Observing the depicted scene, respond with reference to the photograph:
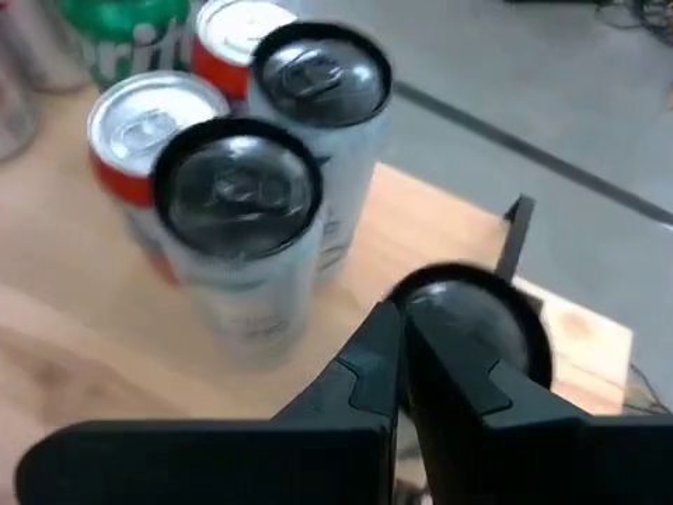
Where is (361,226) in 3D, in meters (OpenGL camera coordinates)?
(0.018, 0.019, -0.324)

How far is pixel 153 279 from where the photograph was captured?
289 millimetres

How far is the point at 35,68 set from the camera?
314 mm

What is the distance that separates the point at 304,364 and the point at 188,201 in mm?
162

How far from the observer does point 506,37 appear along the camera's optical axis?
1.923m

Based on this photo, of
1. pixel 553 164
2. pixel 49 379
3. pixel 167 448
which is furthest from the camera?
pixel 553 164

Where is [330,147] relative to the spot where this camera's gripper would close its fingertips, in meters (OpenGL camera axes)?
(-0.020, 0.055, -0.057)

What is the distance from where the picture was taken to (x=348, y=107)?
0.165m

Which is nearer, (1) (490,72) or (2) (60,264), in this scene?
(2) (60,264)

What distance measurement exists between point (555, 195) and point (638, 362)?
2.035 feet

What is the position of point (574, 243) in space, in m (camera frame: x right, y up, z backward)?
(0.824, 0.032, -1.522)

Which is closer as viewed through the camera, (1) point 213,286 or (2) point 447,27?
(1) point 213,286

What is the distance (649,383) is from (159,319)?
61.11 inches

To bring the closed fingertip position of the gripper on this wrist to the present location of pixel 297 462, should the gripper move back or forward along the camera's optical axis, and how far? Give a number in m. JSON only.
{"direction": "back", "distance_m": 0.073}

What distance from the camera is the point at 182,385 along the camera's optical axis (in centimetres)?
40.4

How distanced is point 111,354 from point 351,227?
27.9cm

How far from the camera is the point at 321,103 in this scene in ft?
0.536

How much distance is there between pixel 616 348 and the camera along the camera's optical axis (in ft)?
1.502

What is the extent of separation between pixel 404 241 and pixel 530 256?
1310 mm

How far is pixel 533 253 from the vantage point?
1.492 meters

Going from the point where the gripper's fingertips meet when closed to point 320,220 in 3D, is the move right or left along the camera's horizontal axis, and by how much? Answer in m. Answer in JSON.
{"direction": "left", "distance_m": 0.023}

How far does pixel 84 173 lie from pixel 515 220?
292mm

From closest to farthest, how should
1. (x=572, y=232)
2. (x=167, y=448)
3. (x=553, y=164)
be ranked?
1. (x=167, y=448)
2. (x=572, y=232)
3. (x=553, y=164)

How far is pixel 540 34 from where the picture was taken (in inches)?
77.03

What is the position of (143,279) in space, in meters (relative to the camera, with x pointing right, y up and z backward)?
(-0.118, -0.017, -0.289)

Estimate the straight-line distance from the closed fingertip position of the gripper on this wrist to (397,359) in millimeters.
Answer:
33
